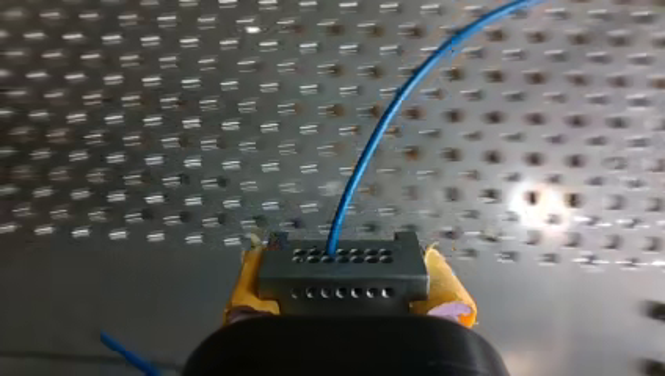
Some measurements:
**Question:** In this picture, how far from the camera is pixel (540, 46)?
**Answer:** Roughly 23.1 cm

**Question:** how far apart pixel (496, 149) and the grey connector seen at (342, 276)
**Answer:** Roughly 15.1 cm

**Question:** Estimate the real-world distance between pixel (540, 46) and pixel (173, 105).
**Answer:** Roughly 18.4 cm

